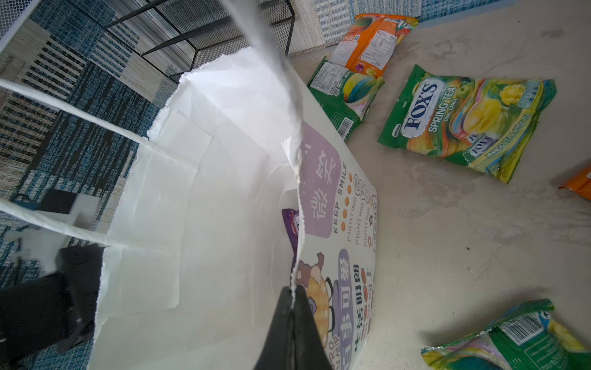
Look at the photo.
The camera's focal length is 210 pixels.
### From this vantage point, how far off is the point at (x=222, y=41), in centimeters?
Roughly 54.0 cm.

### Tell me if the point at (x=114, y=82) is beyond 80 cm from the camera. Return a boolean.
False

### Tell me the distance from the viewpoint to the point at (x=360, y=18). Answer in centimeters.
Roughly 42.8 cm.

